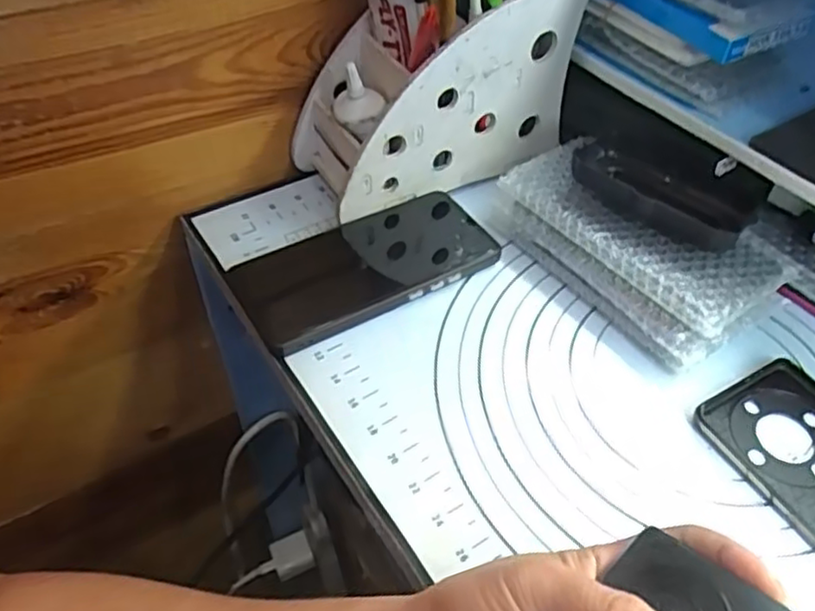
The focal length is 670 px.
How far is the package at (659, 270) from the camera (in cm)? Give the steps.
Edge pixels: (542, 154), (742, 329)
Physical size ≈ 16.9 cm
Apparent size = sqrt((742 - 542)^2 + (329 - 154)^2) = 266 px
Distance from the camera = focal length * physical size / apparent size = 670 * 16.9 / 266 = 42.6 cm
